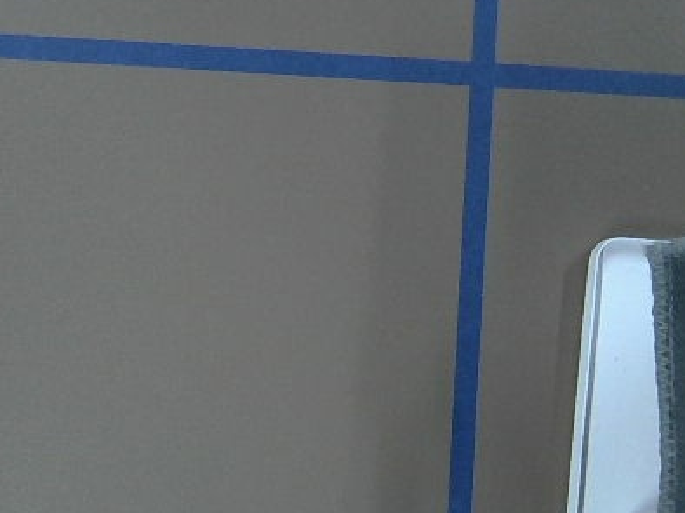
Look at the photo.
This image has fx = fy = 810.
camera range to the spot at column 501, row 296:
34.3 cm.
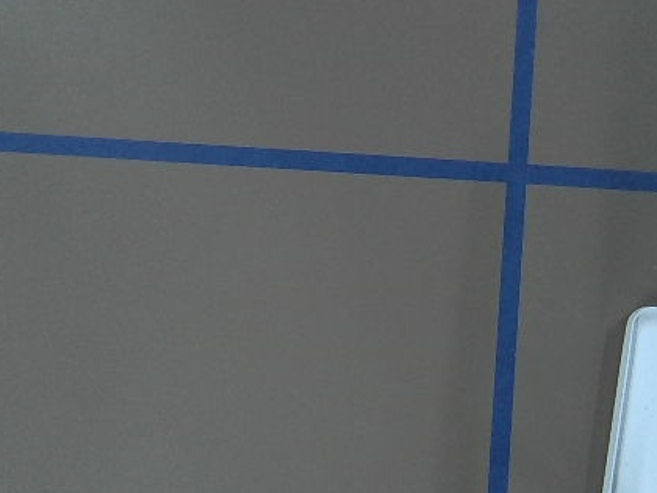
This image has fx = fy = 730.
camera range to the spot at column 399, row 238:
37.0 cm.
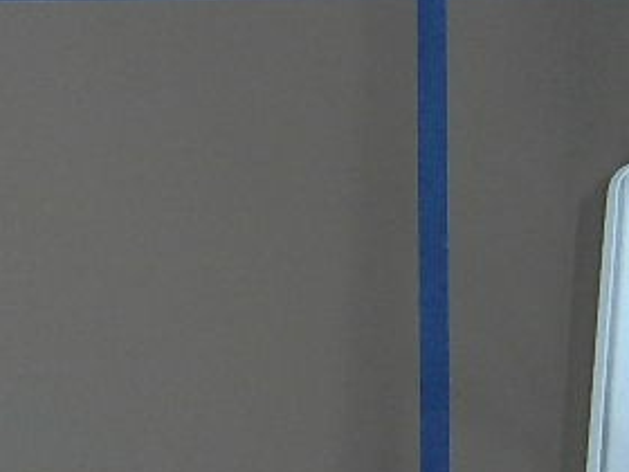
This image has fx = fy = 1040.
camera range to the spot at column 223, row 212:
36.4 cm.
